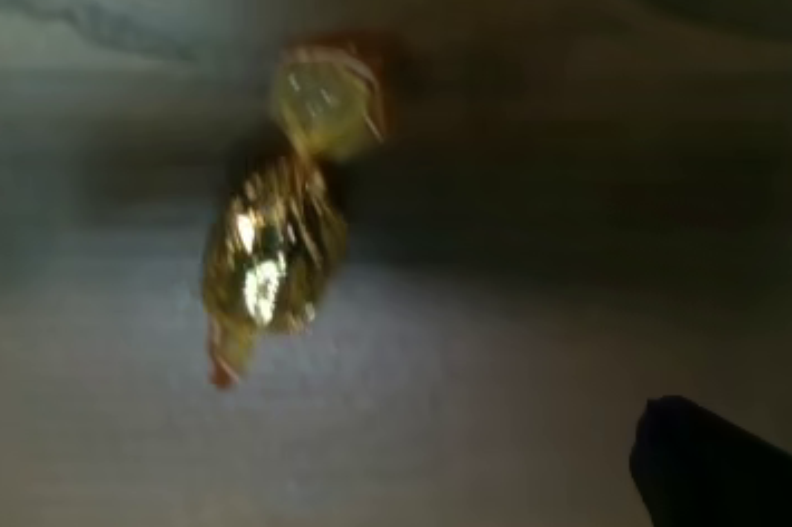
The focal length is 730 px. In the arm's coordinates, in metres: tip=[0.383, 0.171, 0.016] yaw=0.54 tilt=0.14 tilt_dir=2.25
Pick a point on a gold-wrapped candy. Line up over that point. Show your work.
Gold-wrapped candy: pixel (279, 224)
Going straight down, the gripper lands at: (307, 327)
Offset right in the picture ≈ -0.004 m
Offset up in the picture ≈ 0.018 m
Picture right, in the arm's axes = (cos(yaw), sin(yaw)) = (cos(0.54), sin(0.54)) = (0.858, 0.514)
Picture up, in the arm's axes = (-sin(yaw), cos(yaw)) = (-0.514, 0.858)
Move = offset right × picture right + offset up × picture up = -0.004 × (0.858, 0.514) + 0.018 × (-0.514, 0.858) = (-0.013, 0.013) m
Target = tip + move = (0.383, 0.171) + (-0.013, 0.013) = (0.370, 0.184) m
Length of the move = √((-0.013)² + 0.013²) = 0.018 m
Lined up to begin with (within 0.02 m)? 0.018 < 0.02, so yes
